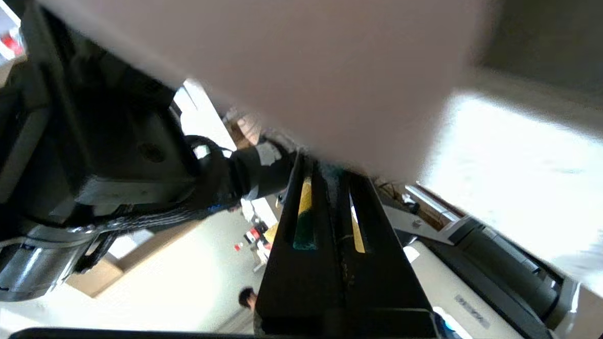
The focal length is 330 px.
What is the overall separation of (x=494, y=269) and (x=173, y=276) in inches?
148.21

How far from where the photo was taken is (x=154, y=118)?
0.14 m

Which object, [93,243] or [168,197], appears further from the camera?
[93,243]

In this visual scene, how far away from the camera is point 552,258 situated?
182 mm

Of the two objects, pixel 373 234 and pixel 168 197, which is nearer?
pixel 373 234

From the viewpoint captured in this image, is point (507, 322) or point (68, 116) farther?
point (507, 322)

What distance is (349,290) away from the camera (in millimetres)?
76

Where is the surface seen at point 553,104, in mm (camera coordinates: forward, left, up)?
(138, -105, 27)

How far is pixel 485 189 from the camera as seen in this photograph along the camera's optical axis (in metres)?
0.19

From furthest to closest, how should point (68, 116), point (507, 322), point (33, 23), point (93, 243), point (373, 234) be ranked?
1. point (507, 322)
2. point (93, 243)
3. point (33, 23)
4. point (68, 116)
5. point (373, 234)

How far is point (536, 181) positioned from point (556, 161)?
18 mm

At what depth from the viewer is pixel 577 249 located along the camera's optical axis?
163 mm

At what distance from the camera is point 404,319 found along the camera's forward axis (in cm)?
7.0

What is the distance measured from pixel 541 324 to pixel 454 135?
30.8 cm

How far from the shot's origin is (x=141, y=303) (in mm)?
3557

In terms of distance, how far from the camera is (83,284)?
3278 millimetres

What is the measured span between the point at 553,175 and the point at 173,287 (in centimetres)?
406.1

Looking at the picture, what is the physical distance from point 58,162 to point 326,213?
0.11 metres

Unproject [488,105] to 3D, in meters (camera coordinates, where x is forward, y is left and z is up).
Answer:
(0.157, -0.089, 0.031)

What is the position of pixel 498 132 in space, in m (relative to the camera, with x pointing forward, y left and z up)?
(0.161, -0.096, 0.018)

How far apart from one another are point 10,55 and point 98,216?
1.29 meters

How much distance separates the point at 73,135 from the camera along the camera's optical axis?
4.48 inches

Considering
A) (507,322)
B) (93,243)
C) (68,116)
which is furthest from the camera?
(507,322)
